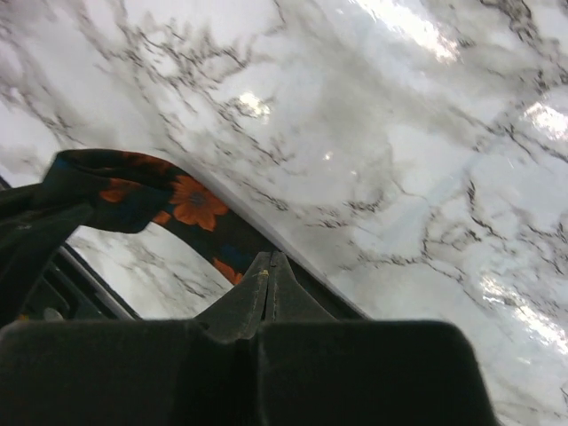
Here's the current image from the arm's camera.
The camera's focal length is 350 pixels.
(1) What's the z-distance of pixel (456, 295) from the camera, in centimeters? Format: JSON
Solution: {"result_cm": 17.7}
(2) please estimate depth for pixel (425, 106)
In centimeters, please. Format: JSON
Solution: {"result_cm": 15.7}
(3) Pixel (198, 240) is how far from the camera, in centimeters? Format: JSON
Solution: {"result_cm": 22.4}
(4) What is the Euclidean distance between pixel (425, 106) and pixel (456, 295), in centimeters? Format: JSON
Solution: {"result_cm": 9.6}
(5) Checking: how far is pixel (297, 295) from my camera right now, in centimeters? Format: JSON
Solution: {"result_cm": 9.7}
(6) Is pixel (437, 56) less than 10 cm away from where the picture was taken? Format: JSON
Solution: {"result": false}
